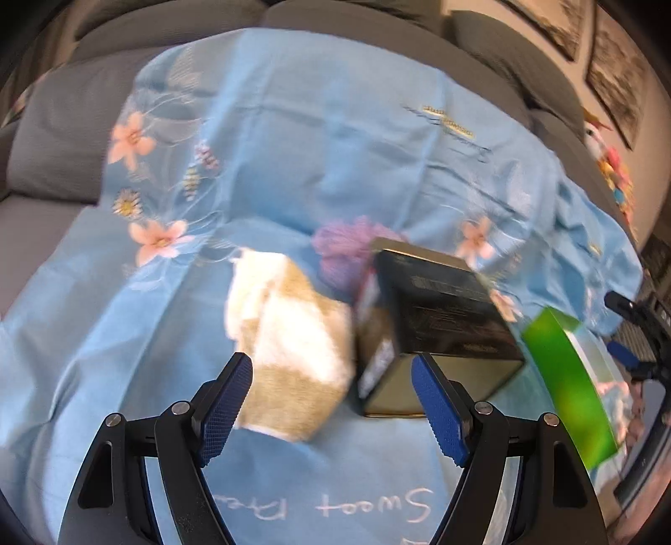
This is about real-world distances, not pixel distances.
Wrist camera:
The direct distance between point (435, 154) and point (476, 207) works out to 109 millimetres.
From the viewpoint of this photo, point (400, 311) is 167 millimetres away.
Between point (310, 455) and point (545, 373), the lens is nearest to point (310, 455).
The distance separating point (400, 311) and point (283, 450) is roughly 128 millimetres.
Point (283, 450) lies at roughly 153 millimetres from the camera.
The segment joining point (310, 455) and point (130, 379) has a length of 148 millimetres.
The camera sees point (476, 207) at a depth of 352 millimetres.
